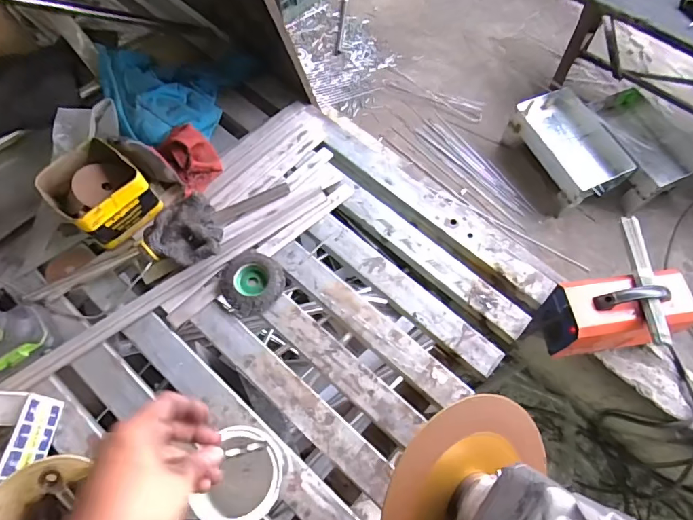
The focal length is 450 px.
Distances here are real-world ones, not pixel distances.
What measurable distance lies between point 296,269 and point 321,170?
0.622ft

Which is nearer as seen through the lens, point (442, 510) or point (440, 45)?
point (442, 510)

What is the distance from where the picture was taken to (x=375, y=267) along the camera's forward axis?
71.6 centimetres

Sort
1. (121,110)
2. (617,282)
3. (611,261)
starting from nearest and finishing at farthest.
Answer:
1. (121,110)
2. (617,282)
3. (611,261)

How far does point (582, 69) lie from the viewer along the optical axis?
1.687 meters

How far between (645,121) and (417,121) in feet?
2.543

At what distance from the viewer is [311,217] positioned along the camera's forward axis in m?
0.751

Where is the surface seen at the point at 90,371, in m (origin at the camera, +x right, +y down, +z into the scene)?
(-0.358, 0.157, 0.649)

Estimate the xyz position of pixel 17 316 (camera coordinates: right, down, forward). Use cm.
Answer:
(-42.6, 7.4, 60.6)

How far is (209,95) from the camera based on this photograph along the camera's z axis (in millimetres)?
838

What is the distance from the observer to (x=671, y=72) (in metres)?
1.678

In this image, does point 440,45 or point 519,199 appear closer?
point 519,199

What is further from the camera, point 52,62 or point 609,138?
point 609,138

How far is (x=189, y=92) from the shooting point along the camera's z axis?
0.821 meters

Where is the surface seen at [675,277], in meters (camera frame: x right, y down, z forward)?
(0.774, 0.042, 1.002)

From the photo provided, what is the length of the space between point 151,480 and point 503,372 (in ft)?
4.368

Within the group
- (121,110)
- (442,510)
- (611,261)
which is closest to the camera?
(442,510)

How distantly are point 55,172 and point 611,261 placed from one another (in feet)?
4.696

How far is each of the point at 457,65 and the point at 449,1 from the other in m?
0.248

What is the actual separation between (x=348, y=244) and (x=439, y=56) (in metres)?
1.391

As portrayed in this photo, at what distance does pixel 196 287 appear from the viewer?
2.305 feet

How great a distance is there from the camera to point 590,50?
162.4 cm

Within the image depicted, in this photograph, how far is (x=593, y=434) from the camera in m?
1.420
